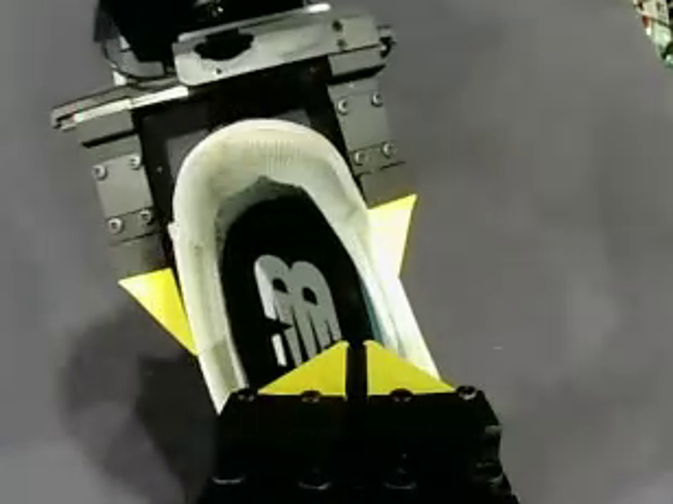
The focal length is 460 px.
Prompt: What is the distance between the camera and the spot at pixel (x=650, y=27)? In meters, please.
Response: ~0.744 m

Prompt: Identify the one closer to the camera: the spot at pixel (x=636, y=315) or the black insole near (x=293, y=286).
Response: the black insole near (x=293, y=286)

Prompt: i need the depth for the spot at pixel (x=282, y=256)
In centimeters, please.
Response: ~18.2 cm

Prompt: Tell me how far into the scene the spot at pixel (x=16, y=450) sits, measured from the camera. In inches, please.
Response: ~7.5 in

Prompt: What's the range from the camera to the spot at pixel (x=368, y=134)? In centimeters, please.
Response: ~16.8 cm

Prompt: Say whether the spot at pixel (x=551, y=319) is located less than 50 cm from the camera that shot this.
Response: yes

